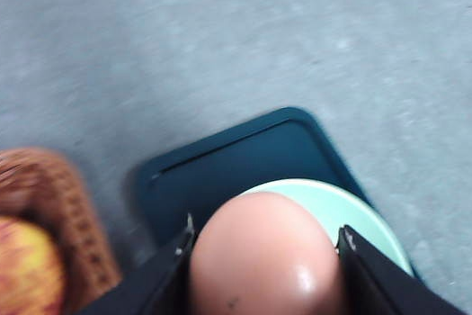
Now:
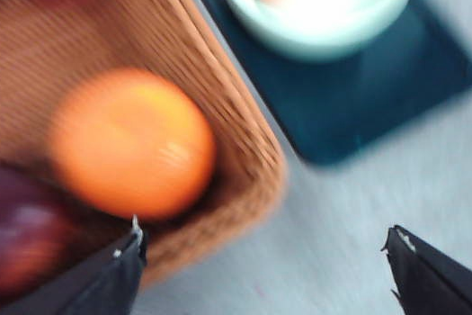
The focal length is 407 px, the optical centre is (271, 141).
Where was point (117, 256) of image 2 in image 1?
on the gripper
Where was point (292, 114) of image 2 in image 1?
out of view
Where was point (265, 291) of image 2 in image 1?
out of view
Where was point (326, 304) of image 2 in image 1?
out of view
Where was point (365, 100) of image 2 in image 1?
out of view
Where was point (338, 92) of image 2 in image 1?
out of view
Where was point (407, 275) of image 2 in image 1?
on the gripper
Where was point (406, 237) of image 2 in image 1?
on the gripper
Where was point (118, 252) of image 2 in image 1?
on the gripper
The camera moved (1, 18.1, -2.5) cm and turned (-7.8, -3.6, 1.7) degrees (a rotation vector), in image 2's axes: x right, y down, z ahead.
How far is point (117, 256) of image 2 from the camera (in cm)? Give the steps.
In image 1: it moves with the camera, so can't triangulate
Estimated depth ~ 10.6 cm
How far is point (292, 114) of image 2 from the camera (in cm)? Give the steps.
In image 1: out of view, so can't triangulate
Estimated depth ~ 29.0 cm
